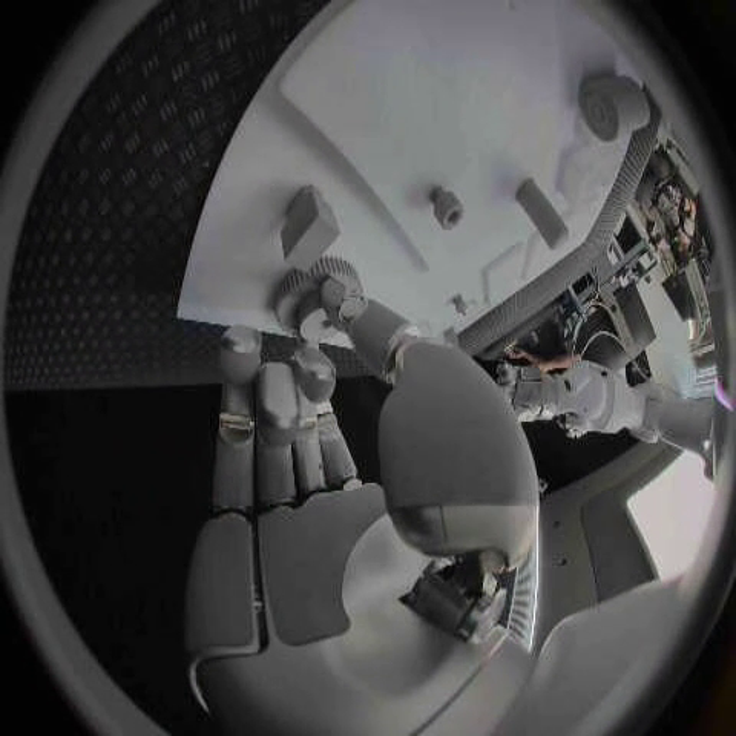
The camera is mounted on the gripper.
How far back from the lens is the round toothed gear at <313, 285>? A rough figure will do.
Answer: It's about 11cm away.
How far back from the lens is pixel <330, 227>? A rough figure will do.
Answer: It's about 7cm away.
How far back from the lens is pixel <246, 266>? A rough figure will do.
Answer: It's about 10cm away.
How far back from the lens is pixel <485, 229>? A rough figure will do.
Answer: It's about 12cm away.
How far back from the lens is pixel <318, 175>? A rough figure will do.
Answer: It's about 7cm away.
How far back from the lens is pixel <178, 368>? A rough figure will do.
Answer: It's about 13cm away.
